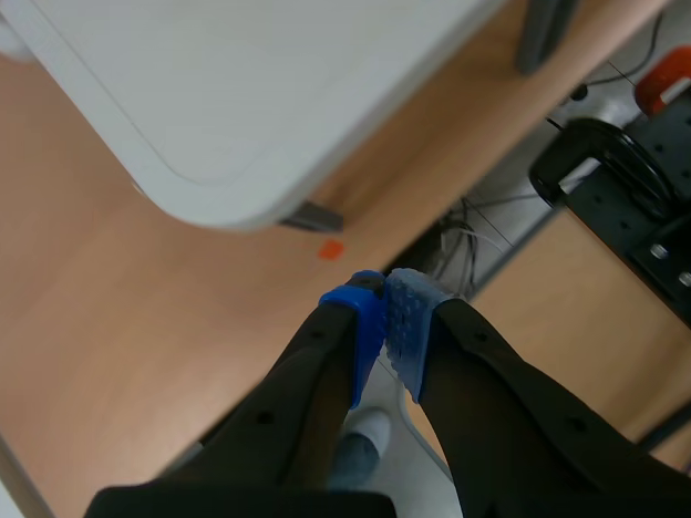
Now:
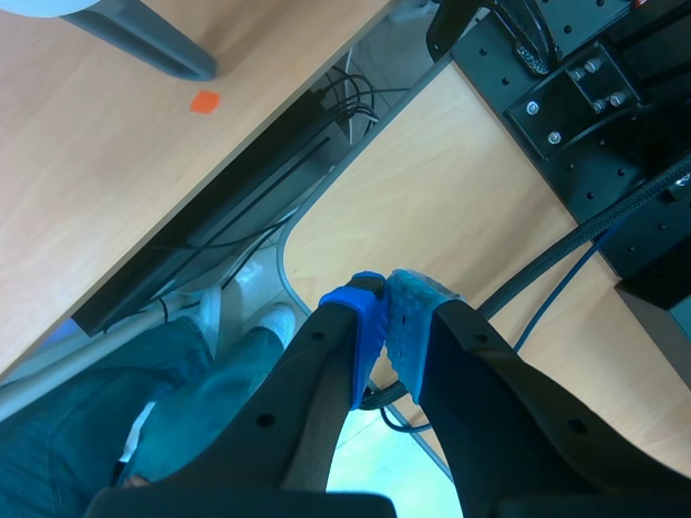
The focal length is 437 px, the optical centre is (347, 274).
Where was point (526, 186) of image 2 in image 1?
[659, 325]
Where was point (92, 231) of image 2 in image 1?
[227, 364]
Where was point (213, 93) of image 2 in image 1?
[338, 242]
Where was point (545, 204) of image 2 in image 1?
[683, 342]
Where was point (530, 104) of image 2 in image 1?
[657, 248]
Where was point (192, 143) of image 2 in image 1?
[318, 286]
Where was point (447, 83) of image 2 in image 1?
[565, 227]
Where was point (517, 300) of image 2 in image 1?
[663, 447]
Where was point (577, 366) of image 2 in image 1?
out of view
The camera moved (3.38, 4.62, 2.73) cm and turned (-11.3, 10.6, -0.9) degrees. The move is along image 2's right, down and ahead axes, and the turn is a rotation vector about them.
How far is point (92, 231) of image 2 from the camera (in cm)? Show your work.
Same point in image 1: (227, 364)
Lens distortion: small
Without the rotation = (227, 364) rotated by (11.3, -10.6, 0.9) degrees = (137, 277)
Shift in y = 277 - 231 = 46 px
Pixels from centre = 277 - 274 = 3 px
Depth = (focal length * move down - pixels from centre * move ahead) / shift = (437 * 4.62 - 3 * 2.73) / 46 = (2018.94 - 8.19) / 46 = 2010.75 / 46 = 43.7 cm
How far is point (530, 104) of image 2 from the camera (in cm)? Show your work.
Same point in image 1: (657, 248)
Lens distortion: small
Without the rotation = (657, 248) rotated by (11.3, -10.6, 0.9) degrees = (556, 171)
Shift in y = 171 - 104 = 67 px
Pixels from centre = 171 - 274 = -103 px
Depth = (focal length * move down - pixels from centre * move ahead) / shift = (437 * 4.62 - (-103) * 2.73) / 67 = (2018.94 - (-281.19)) / 67 = 2300.13 / 67 = 34.3 cm
